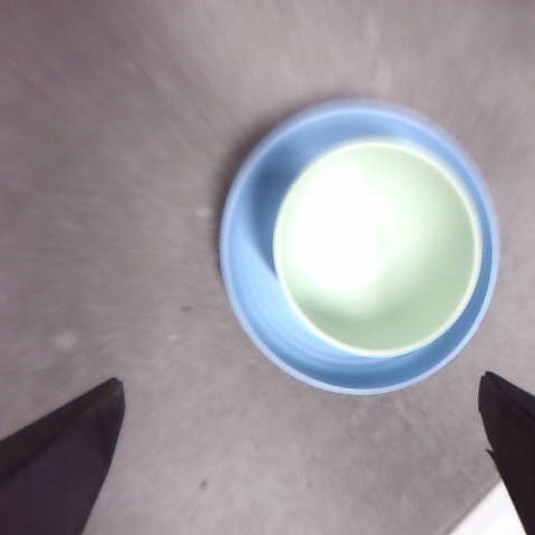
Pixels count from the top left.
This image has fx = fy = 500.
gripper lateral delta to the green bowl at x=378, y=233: Right: 5.4 centimeters
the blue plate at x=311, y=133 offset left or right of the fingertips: Right: 0.4 centimeters
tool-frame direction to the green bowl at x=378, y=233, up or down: Down
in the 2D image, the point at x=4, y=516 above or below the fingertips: Below
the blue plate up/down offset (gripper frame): Up: 3.5 centimeters
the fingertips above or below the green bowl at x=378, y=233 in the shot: Below
